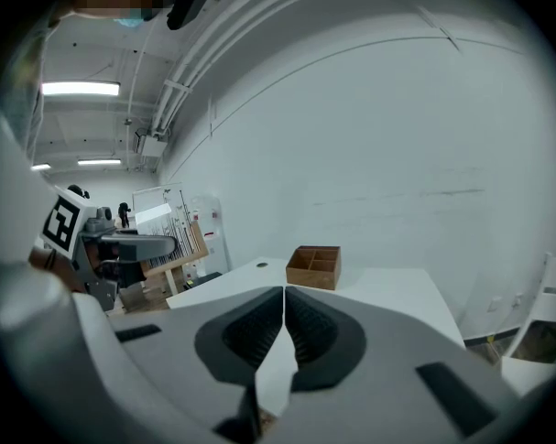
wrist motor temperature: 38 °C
**Depth-wise, which is further back, the spot at pixel x=252, y=120 or the spot at pixel x=215, y=131?**
The spot at pixel x=215, y=131 is further away.

**Is it the table near x=388, y=297 or the spot at pixel x=215, y=205 that's closer to the camera?**
The table near x=388, y=297 is nearer the lens.

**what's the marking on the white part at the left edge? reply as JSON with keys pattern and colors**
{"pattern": "square fiducial-style marker", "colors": ["black", "white"]}

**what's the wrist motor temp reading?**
38 °C

**I need to know which is nearer the camera, the spot at pixel x=164, y=217 or the spot at pixel x=272, y=150.**
That's the spot at pixel x=164, y=217.

**Is the separation between the spot at pixel x=390, y=243 and the camera under 40 cm? Return a boolean.**
false

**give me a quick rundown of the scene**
Wrist view with dark ribbed gripper fingers in the foreground, facing a white table against a plain white wall. A brown compartmented box sits on the table. On the left there's other robot hardware with a black-and-white square marker, plus ceiling lights and pipes overhead.

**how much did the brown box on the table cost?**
Can't tell from the photo.

